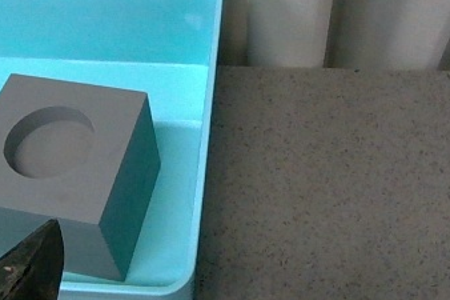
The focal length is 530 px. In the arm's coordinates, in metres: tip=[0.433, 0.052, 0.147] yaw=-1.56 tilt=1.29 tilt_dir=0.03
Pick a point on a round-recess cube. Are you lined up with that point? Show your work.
Round-recess cube: at (52, 176)
Spot straight below the gripper: below the image
Offset right in the image ≈ -0.112 m
Offset up in the image ≈ 0.124 m
Image right, in the arm's axes = (cos(yaw), sin(yaw)) = (cos(-1.56), sin(-1.56)) = (0.011, -1.000)
Image up, in the arm's axes = (-sin(yaw), cos(yaw)) = (1.000, 0.011)
Move = offset right × image right + offset up × image up = -0.112 × (0.011, -1.000) + 0.124 × (1.000, 0.011) = (0.123, 0.113) m
New position = tip + move = (0.433, 0.052) + (0.123, 0.113) = (0.556, 0.165) m
Length of the move = √(0.123² + 0.113²) = 0.167 m
Lined up (within 0.02 m)? 0.167 ≥ 0.02, so no
